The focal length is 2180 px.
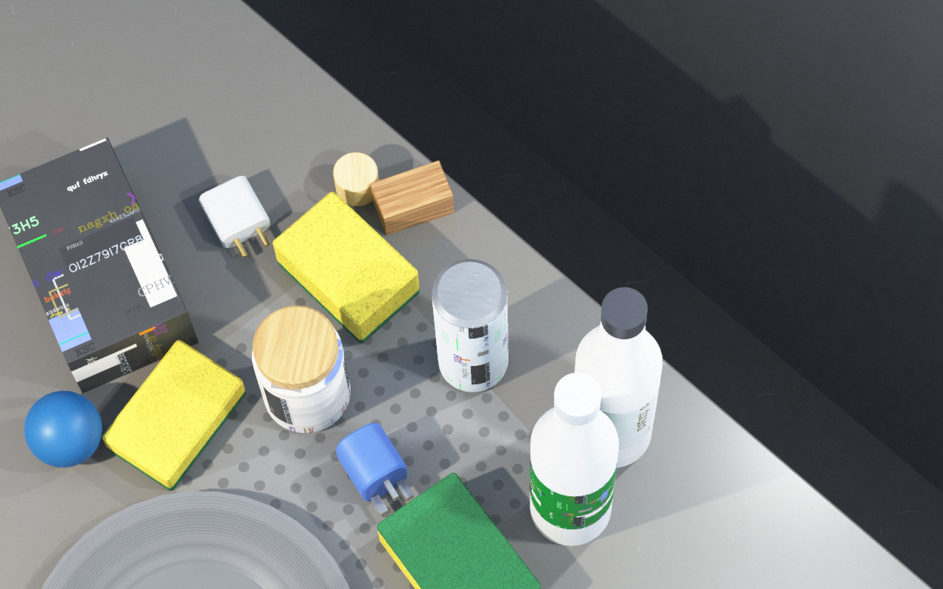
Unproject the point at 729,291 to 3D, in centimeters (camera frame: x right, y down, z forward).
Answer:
(27.7, -0.4, 234.0)

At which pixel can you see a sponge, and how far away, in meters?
(346,266), 1.647 meters

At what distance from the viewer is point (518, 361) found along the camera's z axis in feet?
5.432

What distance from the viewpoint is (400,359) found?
65.28 inches

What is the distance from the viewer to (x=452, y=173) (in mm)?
2467

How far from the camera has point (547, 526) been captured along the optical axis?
1572 millimetres

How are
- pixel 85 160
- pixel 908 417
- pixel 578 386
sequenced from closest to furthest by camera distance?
1. pixel 578 386
2. pixel 85 160
3. pixel 908 417

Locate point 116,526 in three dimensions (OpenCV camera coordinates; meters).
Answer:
(-0.259, 0.169, 1.594)

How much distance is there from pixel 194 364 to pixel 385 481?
17.4 centimetres

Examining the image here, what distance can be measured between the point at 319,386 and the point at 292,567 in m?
0.136

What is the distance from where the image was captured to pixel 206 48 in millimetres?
1772

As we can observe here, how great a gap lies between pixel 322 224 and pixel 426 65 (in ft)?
2.919

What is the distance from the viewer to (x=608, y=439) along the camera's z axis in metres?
1.460

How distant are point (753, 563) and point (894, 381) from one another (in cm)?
64.8

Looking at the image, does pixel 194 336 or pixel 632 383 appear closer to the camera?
pixel 632 383

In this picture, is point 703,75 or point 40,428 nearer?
point 40,428

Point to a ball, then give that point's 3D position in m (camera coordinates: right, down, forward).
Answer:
(62, 428), at (-0.297, 0.098, 1.584)

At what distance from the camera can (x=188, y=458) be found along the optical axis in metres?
1.611

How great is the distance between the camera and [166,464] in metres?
1.600
